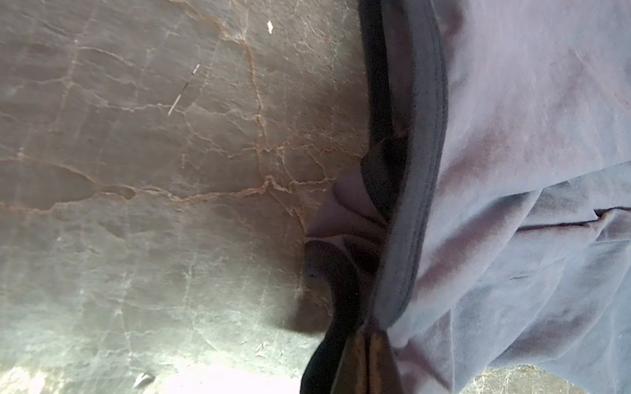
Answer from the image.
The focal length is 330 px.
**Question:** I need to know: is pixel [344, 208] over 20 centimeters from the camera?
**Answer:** no

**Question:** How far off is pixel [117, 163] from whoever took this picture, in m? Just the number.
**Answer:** 0.15

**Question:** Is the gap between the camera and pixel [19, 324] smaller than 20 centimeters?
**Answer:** yes

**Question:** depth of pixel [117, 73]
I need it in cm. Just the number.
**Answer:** 15

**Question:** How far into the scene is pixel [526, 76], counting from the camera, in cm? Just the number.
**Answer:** 19

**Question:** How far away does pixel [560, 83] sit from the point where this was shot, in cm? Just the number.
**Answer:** 20

